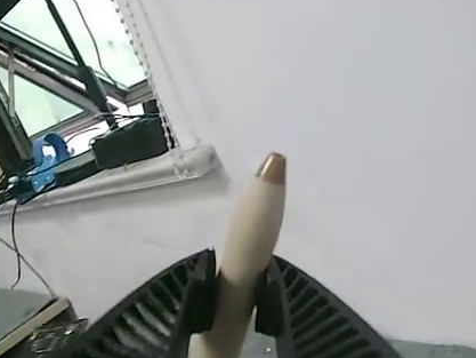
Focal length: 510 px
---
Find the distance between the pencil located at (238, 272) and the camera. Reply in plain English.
Looks like 4.9 in.
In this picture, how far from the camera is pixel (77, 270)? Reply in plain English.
Maybe 44.7 in.
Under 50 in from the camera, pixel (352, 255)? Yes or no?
Yes.
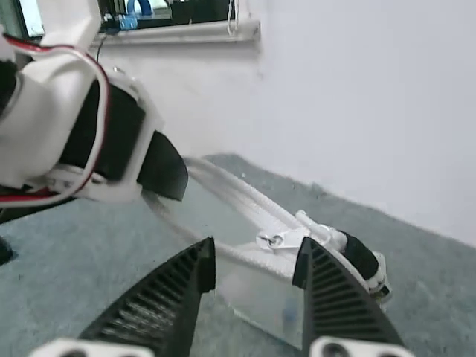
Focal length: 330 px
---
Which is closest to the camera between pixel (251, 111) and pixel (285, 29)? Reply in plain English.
Pixel (285, 29) is the nearer one.
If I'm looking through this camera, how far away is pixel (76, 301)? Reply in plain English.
It's 13.8 in away.
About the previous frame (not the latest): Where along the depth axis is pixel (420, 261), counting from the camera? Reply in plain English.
Its depth is about 20.5 in.
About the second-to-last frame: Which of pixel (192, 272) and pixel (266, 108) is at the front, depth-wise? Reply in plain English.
Pixel (192, 272), by the look of it.
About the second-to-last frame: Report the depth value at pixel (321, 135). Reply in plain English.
Maybe 20.8 in.
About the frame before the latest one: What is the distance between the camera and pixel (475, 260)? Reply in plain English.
Somewhere near 18.8 in.
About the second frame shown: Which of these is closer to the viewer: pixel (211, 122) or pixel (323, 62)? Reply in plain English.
Pixel (323, 62) is closer.
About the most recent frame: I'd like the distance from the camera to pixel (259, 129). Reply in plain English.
Roughly 24.3 in.
